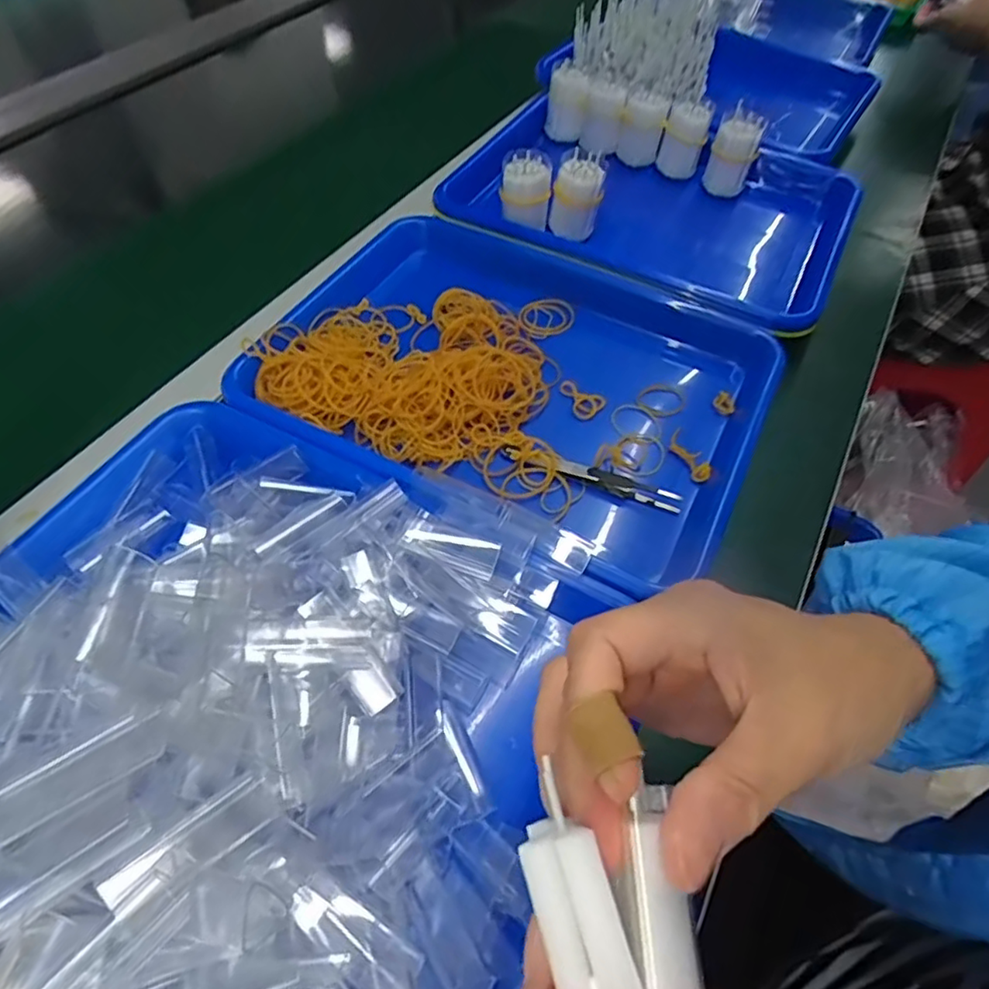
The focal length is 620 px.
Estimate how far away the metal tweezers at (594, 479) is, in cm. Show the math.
Edges: (504, 447), (680, 506)
True size across the line of sight ≈ 11.8 cm
Apparent size = √((680 − 504)² + (506 − 447)²) = 186 px
Distance = focal length × true size ÷ apparent size = 620 × 11.8 ÷ 186 = 39.3 cm
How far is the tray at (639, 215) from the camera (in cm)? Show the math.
Edges: (464, 162), (830, 291)
True size across the line of sight ≈ 34.9 cm
Apparent size = √((830 − 464)² + (291 − 162)²) = 388 px
Distance = focal length × true size ÷ apparent size = 620 × 34.9 ÷ 388 = 55.8 cm
